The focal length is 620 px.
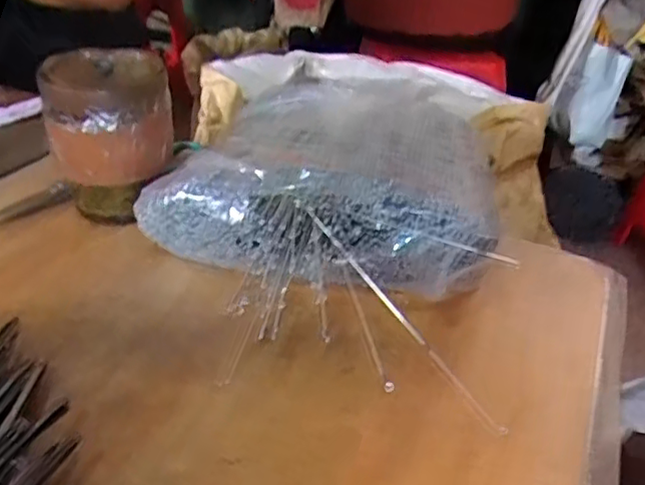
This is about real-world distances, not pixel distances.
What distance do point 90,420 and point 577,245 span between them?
5.172ft

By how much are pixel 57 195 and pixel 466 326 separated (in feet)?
1.072

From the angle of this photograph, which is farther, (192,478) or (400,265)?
(400,265)

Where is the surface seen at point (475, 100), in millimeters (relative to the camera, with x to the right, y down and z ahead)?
(148, -138, 599)

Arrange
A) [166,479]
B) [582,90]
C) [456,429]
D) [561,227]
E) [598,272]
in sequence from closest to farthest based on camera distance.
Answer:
1. [166,479]
2. [456,429]
3. [598,272]
4. [561,227]
5. [582,90]

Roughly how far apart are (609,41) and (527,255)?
1.675 metres

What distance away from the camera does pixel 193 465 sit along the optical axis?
0.949ft

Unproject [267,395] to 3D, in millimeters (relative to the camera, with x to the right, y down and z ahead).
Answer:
(-29, 82, 331)

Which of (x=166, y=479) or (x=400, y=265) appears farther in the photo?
(x=400, y=265)

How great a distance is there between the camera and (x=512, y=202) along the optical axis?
534 mm

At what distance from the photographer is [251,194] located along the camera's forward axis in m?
0.379

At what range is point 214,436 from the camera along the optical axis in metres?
0.303

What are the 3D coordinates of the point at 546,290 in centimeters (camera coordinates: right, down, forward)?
(15.2, 3.2, 41.8)

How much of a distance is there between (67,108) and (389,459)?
300 mm

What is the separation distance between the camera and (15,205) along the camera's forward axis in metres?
0.479

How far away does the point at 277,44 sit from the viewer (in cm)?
190.7

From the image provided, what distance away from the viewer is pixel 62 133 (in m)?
0.416

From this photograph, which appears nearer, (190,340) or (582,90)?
(190,340)

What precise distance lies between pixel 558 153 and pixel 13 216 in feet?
5.728

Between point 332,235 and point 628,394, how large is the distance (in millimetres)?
371

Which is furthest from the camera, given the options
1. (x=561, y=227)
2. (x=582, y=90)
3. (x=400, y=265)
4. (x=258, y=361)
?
(x=582, y=90)

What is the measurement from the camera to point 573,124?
1.954 m

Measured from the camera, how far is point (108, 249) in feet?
1.454
